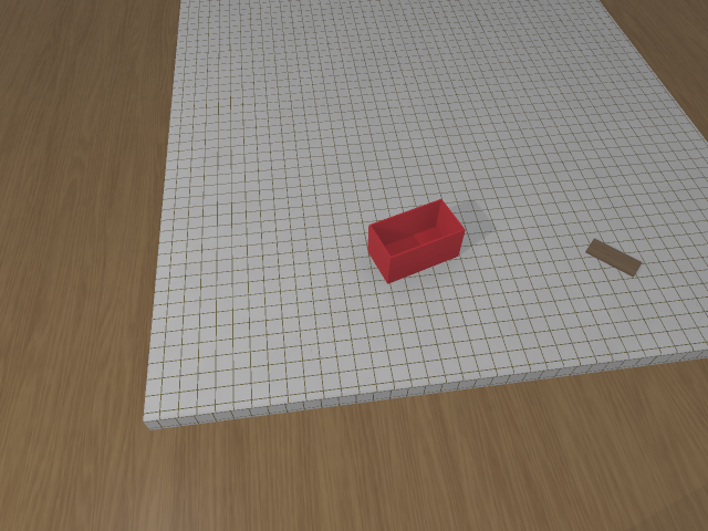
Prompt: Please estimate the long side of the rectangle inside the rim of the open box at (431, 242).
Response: Approx. 98 millimeters

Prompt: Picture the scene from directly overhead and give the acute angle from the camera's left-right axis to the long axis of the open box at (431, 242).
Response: Approx. 25 degrees

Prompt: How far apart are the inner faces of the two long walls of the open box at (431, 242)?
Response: Approx. 52 millimeters

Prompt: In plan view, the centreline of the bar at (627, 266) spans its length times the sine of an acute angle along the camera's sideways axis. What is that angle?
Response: Approx. 53 degrees

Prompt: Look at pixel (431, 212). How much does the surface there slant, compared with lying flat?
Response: Approx. 90 degrees

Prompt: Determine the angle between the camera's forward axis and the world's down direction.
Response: Approx. 36 degrees

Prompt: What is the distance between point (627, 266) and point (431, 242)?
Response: Approx. 257 millimeters

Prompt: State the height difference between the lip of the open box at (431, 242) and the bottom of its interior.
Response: Approx. 51 millimeters

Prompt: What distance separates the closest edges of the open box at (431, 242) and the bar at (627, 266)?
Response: Approx. 164 millimeters

